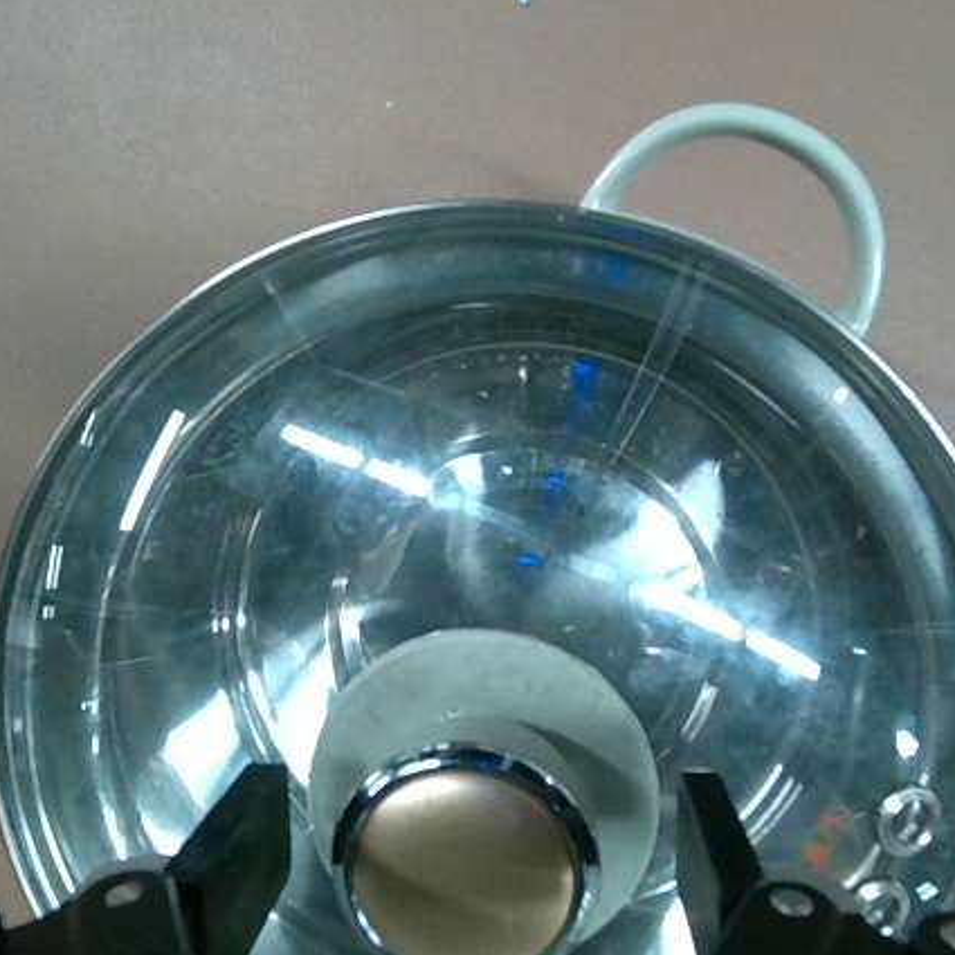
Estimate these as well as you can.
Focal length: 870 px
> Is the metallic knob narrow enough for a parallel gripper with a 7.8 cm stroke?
Yep
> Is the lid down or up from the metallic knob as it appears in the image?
up
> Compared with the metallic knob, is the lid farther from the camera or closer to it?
farther
